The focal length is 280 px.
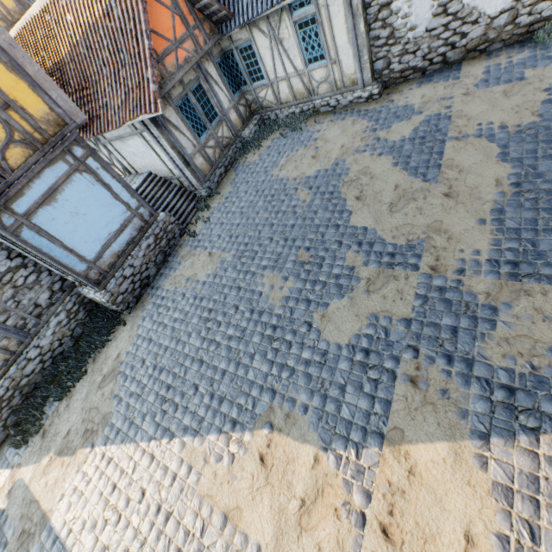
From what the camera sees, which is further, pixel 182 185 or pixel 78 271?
pixel 182 185

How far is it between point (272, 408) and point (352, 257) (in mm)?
3581

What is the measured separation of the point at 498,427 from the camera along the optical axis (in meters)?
3.73

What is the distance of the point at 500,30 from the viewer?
316 inches

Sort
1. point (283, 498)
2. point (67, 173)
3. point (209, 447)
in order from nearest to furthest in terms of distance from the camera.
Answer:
point (283, 498), point (209, 447), point (67, 173)

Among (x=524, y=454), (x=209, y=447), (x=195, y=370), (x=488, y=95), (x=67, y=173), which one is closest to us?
(x=524, y=454)

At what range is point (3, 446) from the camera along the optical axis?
24.5 feet

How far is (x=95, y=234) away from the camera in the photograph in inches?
300

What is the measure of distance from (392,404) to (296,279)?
10.6 feet

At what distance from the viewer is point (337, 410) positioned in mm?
4641

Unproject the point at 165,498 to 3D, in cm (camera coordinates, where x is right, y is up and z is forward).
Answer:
(-201, -402, 500)

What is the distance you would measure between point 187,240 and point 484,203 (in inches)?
324

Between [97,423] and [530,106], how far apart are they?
42.0ft

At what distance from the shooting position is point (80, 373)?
770 cm

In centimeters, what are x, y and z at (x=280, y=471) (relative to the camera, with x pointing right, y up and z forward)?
(8, -318, 449)

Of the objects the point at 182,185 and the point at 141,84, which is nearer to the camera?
the point at 141,84

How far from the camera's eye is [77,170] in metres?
7.09

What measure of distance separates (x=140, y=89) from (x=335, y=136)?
19.5ft

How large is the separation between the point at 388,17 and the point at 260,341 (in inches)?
392

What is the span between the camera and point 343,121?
378 inches

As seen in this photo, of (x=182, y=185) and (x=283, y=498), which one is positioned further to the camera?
(x=182, y=185)

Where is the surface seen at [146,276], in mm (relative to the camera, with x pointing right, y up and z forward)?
(-4097, -14, 8711)

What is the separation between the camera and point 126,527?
4.99 meters
